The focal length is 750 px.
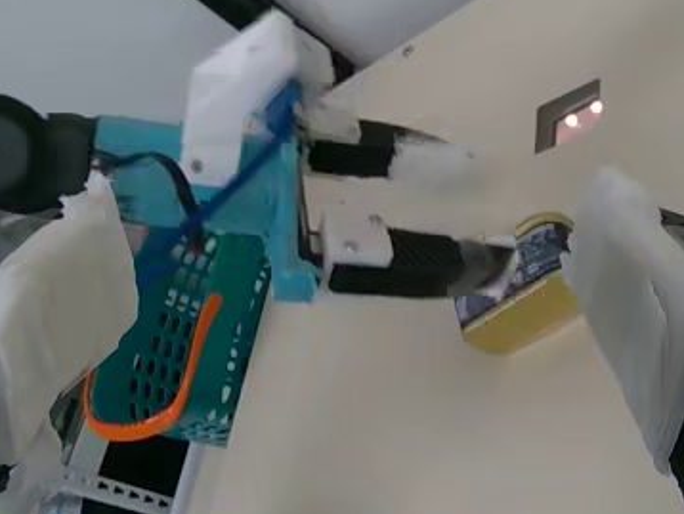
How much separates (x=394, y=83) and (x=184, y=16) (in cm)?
30.8

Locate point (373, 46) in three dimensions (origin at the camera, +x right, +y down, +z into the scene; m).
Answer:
(0.040, -0.264, 0.937)

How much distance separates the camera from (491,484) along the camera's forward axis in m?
0.492

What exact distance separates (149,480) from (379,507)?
3.196 ft

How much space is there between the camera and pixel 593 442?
44.6 centimetres

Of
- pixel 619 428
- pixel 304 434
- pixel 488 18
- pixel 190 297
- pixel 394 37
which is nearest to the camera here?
pixel 619 428

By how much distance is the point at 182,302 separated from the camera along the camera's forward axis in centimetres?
104.7

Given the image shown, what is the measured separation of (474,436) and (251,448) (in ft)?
0.937

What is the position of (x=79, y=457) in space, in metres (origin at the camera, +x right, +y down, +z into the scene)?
(-0.460, 0.353, 1.363)

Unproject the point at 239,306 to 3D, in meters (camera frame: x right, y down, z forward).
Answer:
(-0.109, 0.053, 0.821)

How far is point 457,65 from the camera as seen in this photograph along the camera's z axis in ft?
2.478

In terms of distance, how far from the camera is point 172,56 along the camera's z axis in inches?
40.85

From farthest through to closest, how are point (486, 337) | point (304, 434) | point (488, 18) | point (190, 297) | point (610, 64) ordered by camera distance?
1. point (190, 297)
2. point (488, 18)
3. point (304, 434)
4. point (610, 64)
5. point (486, 337)

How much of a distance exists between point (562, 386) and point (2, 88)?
1.028 metres

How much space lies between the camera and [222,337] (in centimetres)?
80.5

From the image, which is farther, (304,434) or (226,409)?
(226,409)

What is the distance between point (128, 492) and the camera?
1.399 m

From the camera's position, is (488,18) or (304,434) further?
(488,18)

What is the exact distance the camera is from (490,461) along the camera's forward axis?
0.501 m

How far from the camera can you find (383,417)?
605 mm

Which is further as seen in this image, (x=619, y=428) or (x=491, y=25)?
(x=491, y=25)

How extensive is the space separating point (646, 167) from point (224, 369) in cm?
48.5

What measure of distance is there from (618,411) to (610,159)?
0.192m
